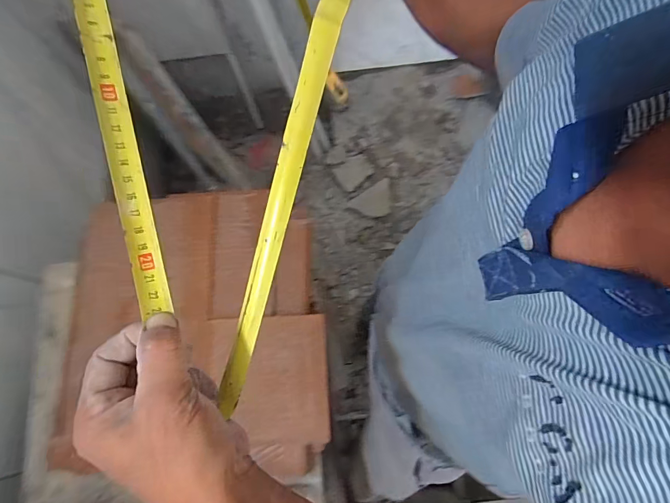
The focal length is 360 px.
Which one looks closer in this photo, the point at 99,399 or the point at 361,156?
the point at 99,399

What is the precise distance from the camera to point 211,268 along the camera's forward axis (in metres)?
0.611

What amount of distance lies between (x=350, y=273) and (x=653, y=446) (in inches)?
51.00

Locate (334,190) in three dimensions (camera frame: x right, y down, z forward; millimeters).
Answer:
(-3, -258, 1536)

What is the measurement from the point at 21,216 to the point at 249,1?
911 millimetres

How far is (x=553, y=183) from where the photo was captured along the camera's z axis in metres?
0.175

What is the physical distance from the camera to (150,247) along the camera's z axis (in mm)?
216

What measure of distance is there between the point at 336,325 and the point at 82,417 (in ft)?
4.065

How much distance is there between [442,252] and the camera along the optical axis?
30.4 centimetres

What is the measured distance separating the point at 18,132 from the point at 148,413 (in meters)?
1.054

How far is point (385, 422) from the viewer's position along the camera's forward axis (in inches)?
22.32

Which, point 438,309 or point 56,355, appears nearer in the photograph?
point 438,309

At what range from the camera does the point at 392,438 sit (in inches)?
21.76

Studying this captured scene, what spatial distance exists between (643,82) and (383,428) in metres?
0.547

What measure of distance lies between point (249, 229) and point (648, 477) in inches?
22.23

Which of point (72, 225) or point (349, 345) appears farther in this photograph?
point (349, 345)

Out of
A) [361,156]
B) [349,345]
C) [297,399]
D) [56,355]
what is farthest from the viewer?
[361,156]

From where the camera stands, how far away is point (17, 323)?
2.539 feet

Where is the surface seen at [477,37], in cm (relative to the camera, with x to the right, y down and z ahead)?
(16.8, -25.3, 43.0)

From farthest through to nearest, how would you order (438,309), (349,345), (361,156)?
(361,156), (349,345), (438,309)

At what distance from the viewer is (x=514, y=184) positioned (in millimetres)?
218

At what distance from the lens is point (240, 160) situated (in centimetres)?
157.1

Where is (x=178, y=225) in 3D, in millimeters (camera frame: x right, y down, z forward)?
(-269, -44, 626)
